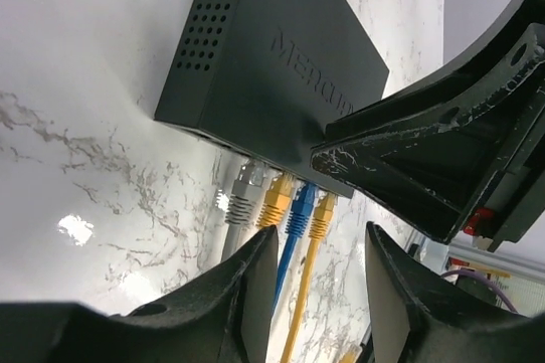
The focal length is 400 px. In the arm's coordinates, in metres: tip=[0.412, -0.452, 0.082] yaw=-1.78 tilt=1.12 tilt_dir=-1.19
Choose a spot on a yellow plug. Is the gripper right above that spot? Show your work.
Yellow plug: pixel (279, 195)
Where the gripper would land: (192, 197)
Gap right in the image ≈ 0.045 m
Gap up in the image ≈ -0.012 m
Image right, in the arm's axes = (cos(yaw), sin(yaw)) = (cos(-1.78), sin(-1.78)) = (-0.208, -0.978)
Image up, in the arm's axes = (-sin(yaw), cos(yaw)) = (0.978, -0.208)
Move = gap right · image right + gap up · image up = 0.045 · (-0.208, -0.978) + (-0.012) · (0.978, -0.208) = (-0.021, -0.042) m
Goal = tip + move = (0.412, -0.452) + (-0.021, -0.042) = (0.391, -0.494) m
Length of the move = √((-0.021)² + (-0.042)²) = 0.047 m
Lined up (within 0.02 m)? 0.047 ≥ 0.02, so no
